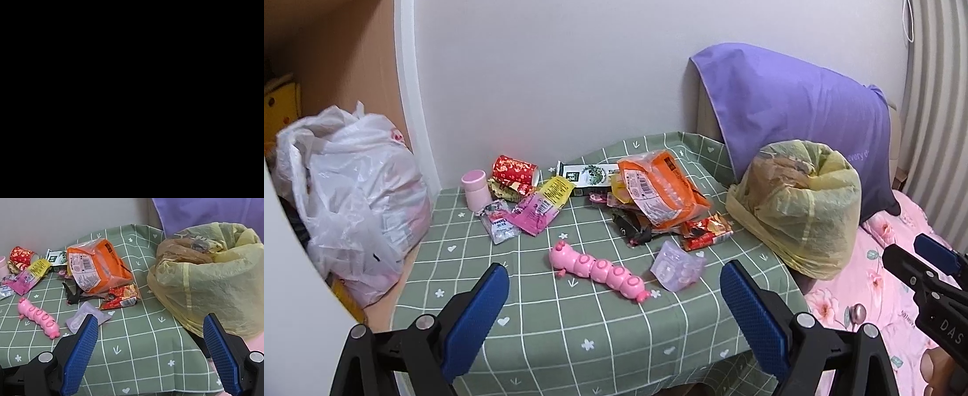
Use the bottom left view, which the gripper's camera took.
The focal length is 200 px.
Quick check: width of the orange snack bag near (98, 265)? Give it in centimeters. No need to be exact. 12 centimeters.
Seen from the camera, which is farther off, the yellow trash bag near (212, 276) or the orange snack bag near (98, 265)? The orange snack bag.
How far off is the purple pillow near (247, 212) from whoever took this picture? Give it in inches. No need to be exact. 21 inches.
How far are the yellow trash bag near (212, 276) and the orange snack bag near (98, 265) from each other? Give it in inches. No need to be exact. 12 inches.
